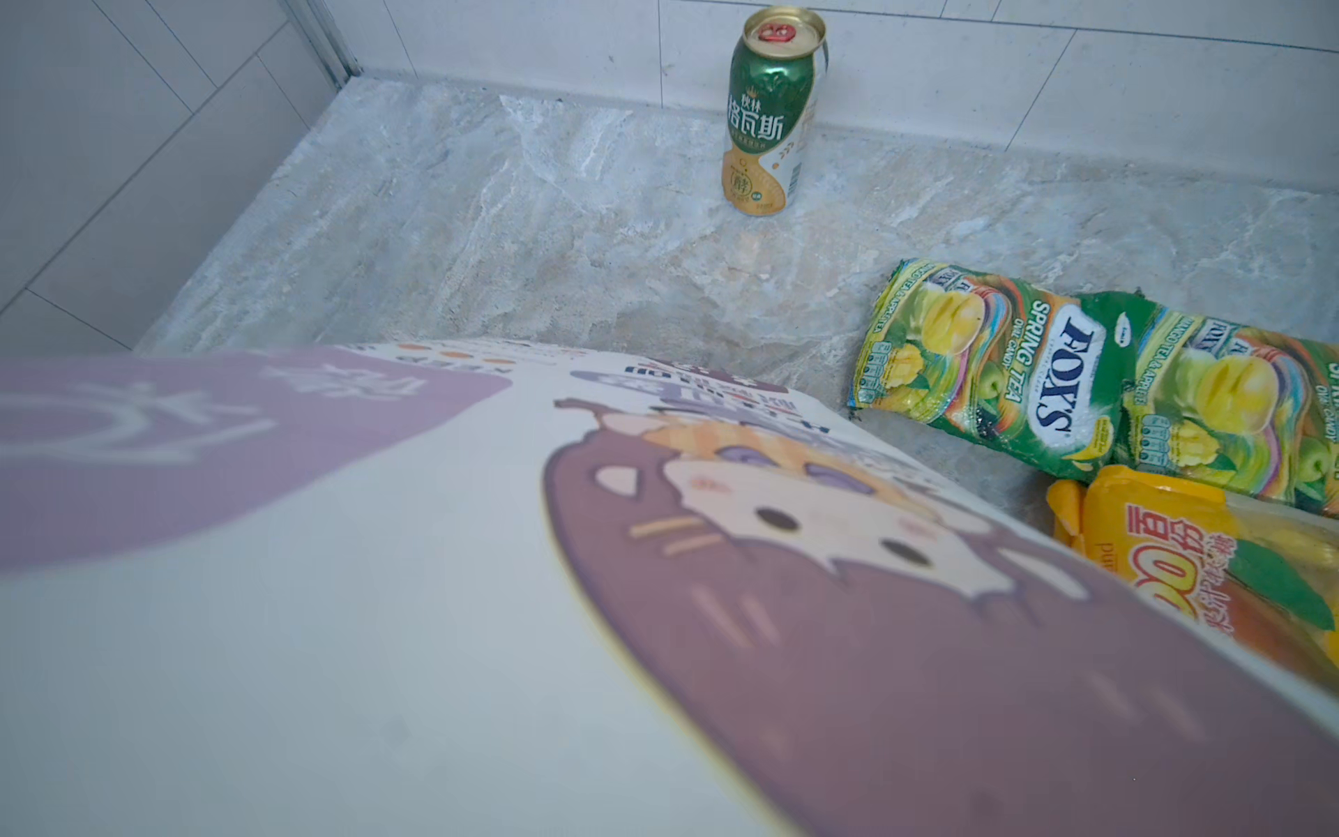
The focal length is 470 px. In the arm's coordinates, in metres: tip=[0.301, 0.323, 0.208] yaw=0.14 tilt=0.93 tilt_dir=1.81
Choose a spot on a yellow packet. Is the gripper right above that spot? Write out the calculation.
Yellow packet: at (1197, 538)
Spot straight below the gripper: (682, 706)
Error right in the picture ≈ 0.251 m
Error up in the picture ≈ 0.067 m
Picture right, in the arm's axes = (cos(yaw), sin(yaw)) = (cos(0.14), sin(0.14)) = (0.990, 0.140)
Picture up, in the arm's axes = (-sin(yaw), cos(yaw)) = (-0.140, 0.990)
Move = error right × picture right + error up × picture up = 0.251 × (0.990, 0.140) + 0.067 × (-0.140, 0.990) = (0.239, 0.101) m
Goal = tip + move = (0.301, 0.323) + (0.239, 0.101) = (0.540, 0.424) m
Length of the move = √(0.239² + 0.101²) = 0.259 m
Lined up (within 0.02 m)? 0.259 ≥ 0.02, so no
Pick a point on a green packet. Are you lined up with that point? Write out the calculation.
Green packet: at (1001, 361)
Spot straight below the gripper: (682, 706)
Error right in the picture ≈ 0.209 m
Error up in the picture ≈ 0.180 m
Picture right, in the arm's axes = (cos(yaw), sin(yaw)) = (cos(0.14), sin(0.14)) = (0.990, 0.140)
Picture up, in the arm's axes = (-sin(yaw), cos(yaw)) = (-0.140, 0.990)
Move = error right × picture right + error up × picture up = 0.209 × (0.990, 0.140) + 0.180 × (-0.140, 0.990) = (0.182, 0.207) m
Goal = tip + move = (0.301, 0.323) + (0.182, 0.207) = (0.483, 0.530) m
Length of the move = √(0.182² + 0.207²) = 0.276 m
Lined up (within 0.02 m)? 0.276 ≥ 0.02, so no
